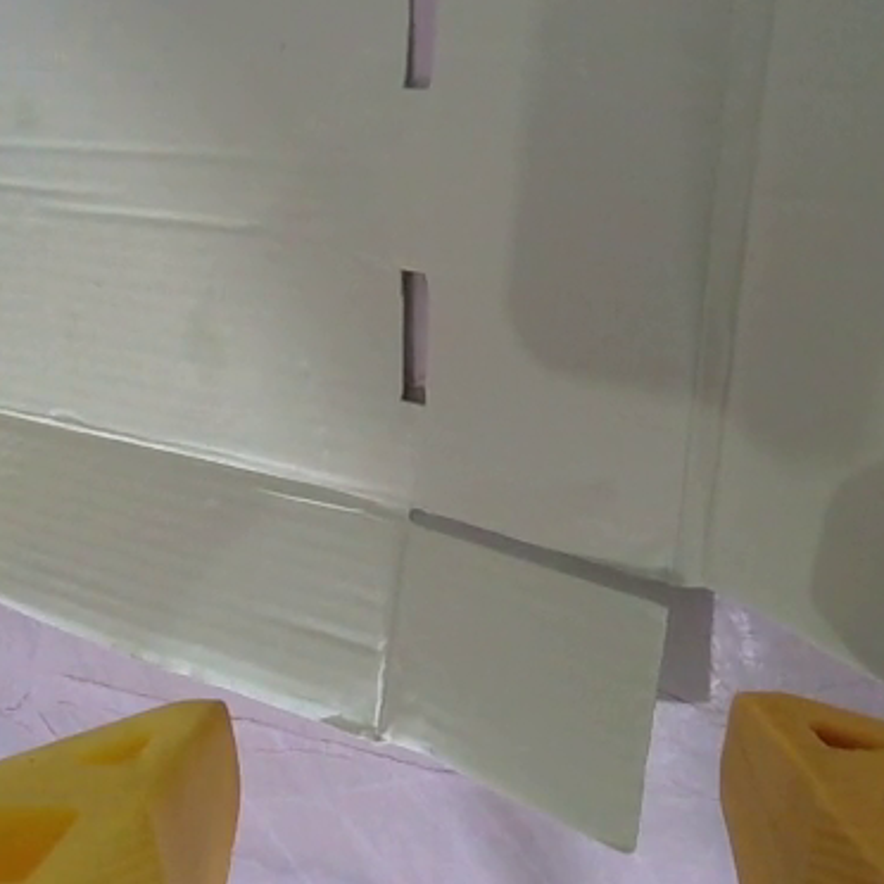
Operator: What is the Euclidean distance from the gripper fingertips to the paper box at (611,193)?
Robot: 0.070 metres
